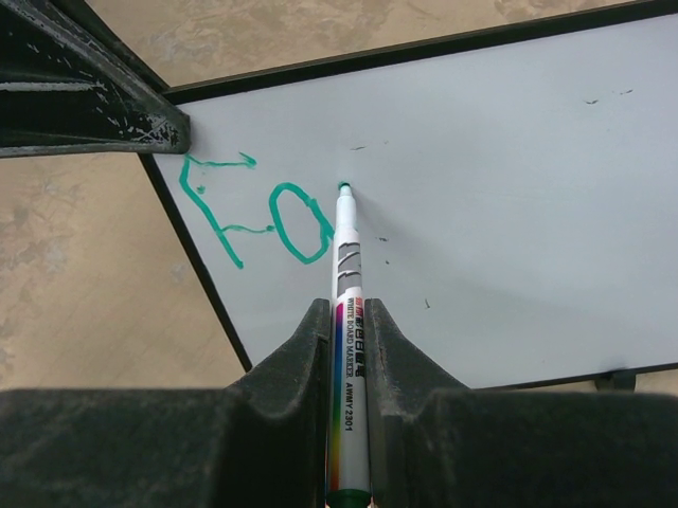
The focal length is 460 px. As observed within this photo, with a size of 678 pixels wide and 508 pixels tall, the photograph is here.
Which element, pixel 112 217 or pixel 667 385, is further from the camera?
pixel 112 217

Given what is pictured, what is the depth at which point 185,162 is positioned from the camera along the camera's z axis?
0.193m

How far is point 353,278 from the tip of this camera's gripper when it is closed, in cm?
1.0

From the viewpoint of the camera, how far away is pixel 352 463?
9.4 cm

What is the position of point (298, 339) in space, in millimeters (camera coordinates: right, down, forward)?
(-9, 20, 107)

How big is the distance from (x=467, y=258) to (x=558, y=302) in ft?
0.198

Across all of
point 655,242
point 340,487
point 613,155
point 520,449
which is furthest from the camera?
point 655,242

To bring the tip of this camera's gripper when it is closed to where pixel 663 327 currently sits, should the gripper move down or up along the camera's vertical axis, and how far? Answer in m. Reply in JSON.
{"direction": "down", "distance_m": 0.023}

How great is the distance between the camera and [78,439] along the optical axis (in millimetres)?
33

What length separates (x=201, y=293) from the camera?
1.155ft

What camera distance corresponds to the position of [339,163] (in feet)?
0.627

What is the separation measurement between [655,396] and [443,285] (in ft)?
0.652

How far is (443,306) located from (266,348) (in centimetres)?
10.1

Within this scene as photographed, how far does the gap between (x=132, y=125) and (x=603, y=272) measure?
0.222m

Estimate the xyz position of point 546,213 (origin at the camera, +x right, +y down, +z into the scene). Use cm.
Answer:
(9.3, -1.8, 20.4)

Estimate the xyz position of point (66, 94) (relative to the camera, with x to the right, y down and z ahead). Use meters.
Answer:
(-0.094, -0.055, 0.161)

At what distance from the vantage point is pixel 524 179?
19.4 cm

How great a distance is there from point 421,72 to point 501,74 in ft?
0.098

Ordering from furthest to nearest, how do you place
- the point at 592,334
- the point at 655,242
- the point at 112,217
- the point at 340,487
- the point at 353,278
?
the point at 112,217
the point at 592,334
the point at 655,242
the point at 353,278
the point at 340,487

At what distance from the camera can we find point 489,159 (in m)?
0.189

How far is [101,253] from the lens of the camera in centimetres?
37.4

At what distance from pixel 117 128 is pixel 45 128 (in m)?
0.024

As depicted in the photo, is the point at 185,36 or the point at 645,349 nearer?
the point at 645,349

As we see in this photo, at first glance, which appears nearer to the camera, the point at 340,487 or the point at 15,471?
the point at 15,471

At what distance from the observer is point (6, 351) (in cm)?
36.3

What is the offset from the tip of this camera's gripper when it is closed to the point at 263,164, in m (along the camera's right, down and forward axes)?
(-0.035, -0.055, 0.042)

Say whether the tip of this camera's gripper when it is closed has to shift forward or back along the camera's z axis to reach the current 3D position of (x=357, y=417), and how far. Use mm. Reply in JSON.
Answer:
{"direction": "back", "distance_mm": 47}
